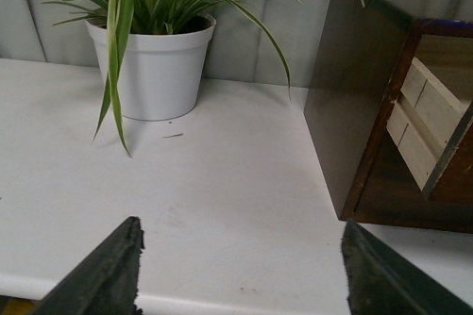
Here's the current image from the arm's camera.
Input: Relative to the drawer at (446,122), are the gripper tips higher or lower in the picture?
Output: lower
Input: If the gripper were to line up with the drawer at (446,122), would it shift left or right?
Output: right
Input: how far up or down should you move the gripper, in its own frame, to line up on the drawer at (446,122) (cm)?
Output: down 3.3
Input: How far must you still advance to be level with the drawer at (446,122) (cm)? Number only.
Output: 15.2
